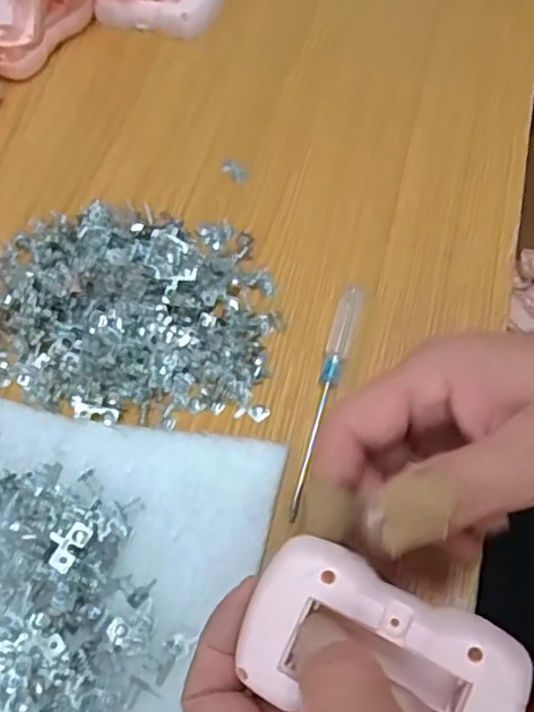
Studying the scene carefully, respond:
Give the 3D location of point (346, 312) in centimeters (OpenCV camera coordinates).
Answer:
(4.0, -2.1, 34.8)

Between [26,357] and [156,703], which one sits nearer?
[156,703]

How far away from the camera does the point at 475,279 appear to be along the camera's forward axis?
0.355m

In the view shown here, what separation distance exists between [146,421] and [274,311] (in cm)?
8.7

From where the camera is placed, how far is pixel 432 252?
362 millimetres

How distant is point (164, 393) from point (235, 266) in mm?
82

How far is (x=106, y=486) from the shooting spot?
30.5cm

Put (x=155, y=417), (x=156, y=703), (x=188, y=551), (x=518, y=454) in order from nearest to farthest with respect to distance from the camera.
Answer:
(x=518, y=454)
(x=156, y=703)
(x=188, y=551)
(x=155, y=417)

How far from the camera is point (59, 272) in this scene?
364 mm

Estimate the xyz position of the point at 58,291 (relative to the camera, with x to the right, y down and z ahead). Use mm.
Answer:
(-109, -34, 357)

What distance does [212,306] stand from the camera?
35.7 cm

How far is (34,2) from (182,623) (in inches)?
16.18

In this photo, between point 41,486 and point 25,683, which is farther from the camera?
point 41,486

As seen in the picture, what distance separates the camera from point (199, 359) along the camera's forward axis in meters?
0.340

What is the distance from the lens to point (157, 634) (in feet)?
0.890

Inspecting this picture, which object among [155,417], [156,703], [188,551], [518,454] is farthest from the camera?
[155,417]

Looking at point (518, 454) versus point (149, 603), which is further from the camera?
point (149, 603)

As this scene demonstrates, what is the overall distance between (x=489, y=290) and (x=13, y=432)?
24.6 centimetres

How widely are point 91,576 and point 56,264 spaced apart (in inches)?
6.78

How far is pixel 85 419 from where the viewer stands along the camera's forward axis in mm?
329

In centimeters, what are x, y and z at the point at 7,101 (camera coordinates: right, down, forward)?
(-17.7, -17.2, 46.6)

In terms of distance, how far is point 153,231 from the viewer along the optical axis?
37.2 centimetres

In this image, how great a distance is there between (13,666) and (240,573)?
0.320 ft
